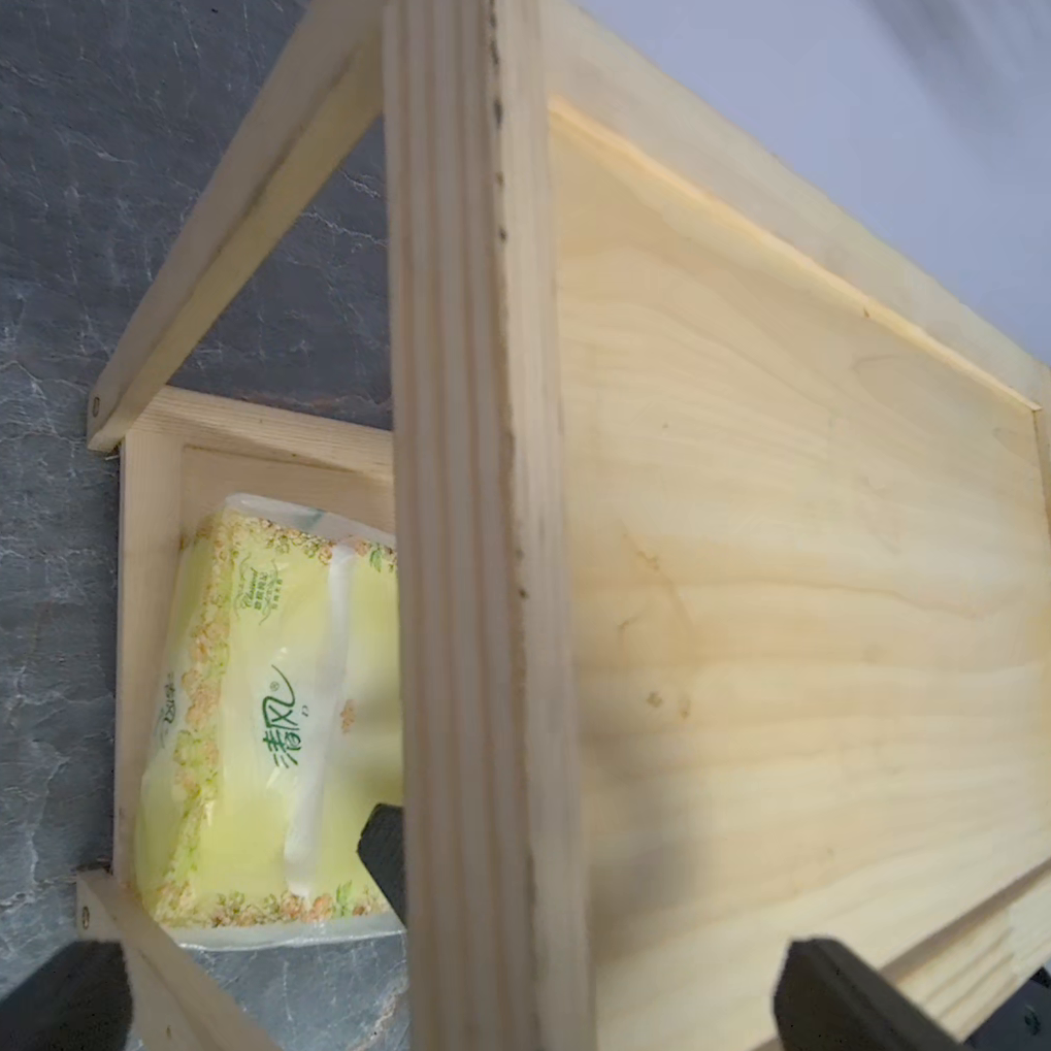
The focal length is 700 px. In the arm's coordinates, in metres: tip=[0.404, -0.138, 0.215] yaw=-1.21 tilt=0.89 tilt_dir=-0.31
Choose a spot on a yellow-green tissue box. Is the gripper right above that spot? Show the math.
Yellow-green tissue box: pixel (264, 712)
Where the gripper would land: (439, 976)
Gap right in the image: about 0.034 m (as if seen from straight overhead; perspective puts the point's pixel left of the landing spot)
Gap up in the image: about 0.036 m
Image right, in the arm's axes = (cos(yaw), sin(yaw)) = (cos(-1.21), sin(-1.21)) = (0.353, -0.936)
Image up, in the arm's axes = (-sin(yaw), cos(yaw)) = (0.936, 0.353)
Move = gap right * image right + gap up * image up = 0.034 * (0.353, -0.936) + 0.036 * (0.936, 0.353) = (0.046, -0.019) m
Target = tip + move = (0.404, -0.138) + (0.046, -0.019) = (0.450, -0.157) m
Length of the move = sqrt(0.046^2 + (-0.019)^2) = 0.050 m
Lined up (within 0.02 m)? 0.050 >= 0.02, so no
